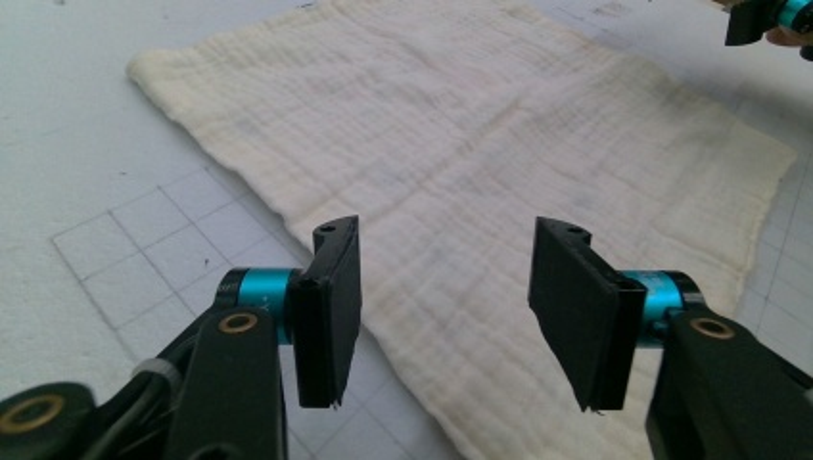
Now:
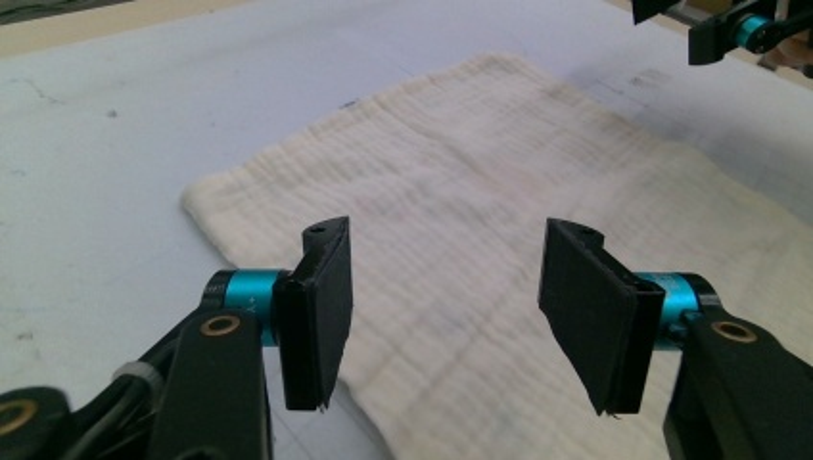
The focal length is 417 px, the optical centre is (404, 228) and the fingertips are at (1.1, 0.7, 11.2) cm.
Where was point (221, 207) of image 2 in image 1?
[168, 76]
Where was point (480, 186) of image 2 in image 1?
[432, 77]
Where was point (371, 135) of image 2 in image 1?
[326, 32]
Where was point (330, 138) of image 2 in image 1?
[285, 32]
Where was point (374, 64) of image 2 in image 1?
out of view
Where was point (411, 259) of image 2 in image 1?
[357, 128]
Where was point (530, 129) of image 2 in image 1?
[486, 38]
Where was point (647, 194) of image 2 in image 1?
[596, 93]
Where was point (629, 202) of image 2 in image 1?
[579, 97]
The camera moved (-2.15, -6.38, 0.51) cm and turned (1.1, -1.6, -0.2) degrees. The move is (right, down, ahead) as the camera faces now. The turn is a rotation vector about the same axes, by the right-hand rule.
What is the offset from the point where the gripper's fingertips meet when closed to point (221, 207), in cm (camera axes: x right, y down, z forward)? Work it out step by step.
In image 1: (168, 76)
Lens distortion: small
Without the rotation = (168, 76) rotated by (-1.1, 1.6, 0.2) degrees = (185, 86)
Disparity in y = 86 - 207 = -121 px
Pixels from centre = 86 - 228 = -142 px
Depth = (focal length * move down - pixels from centre * move ahead) / disparity = (417 * (-6.38) - (-142) * 0.51) / (-121) = (-2660.46 - (-72.42)) / (-121) = -2588.04 / (-121) = 21.4 cm
Right of the camera = (x - centre x) * depth / focal length = (221 - 404) * 21.4 / 417 = -9.4 cm
Down from the camera = (y - centre y) * depth / focal length = (207 - 228) * 21.4 / 417 = -1.1 cm
From the fingertips = (right, down, depth) - fingertips = (-9.4, -1.1, 21.4) - (1.1, 0.7, 11.2) = (-10.5, -1.8, 10.2) cm
Between the fingers? no
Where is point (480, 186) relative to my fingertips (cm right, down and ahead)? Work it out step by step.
In image 1: (432, 77)
Lens distortion: small
Without the rotation = (432, 77) rotated by (-1.1, 1.6, 0.2) degrees = (444, 86)
Disparity in y = 86 - 186 = -100 px
Pixels from centre = 86 - 228 = -142 px
Depth = (focal length * move down - pixels from centre * move ahead) / disparity = (417 * (-6.38) - (-142) * 0.51) / (-100) = (-2660.46 - (-72.42)) / (-100) = -2588.04 / (-100) = 25.9 cm
Right of the camera = (x - centre x) * depth / focal length = (480 - 404) * 25.9 / 417 = 4.7 cm
Down from the camera = (y - centre y) * depth / focal length = (186 - 228) * 25.9 / 417 = -2.6 cm
From the fingertips = (right, down, depth) - fingertips = (4.7, -2.6, 25.9) - (1.1, 0.7, 11.2) = (3.6, -3.3, 14.7) cm
Between the fingers? no
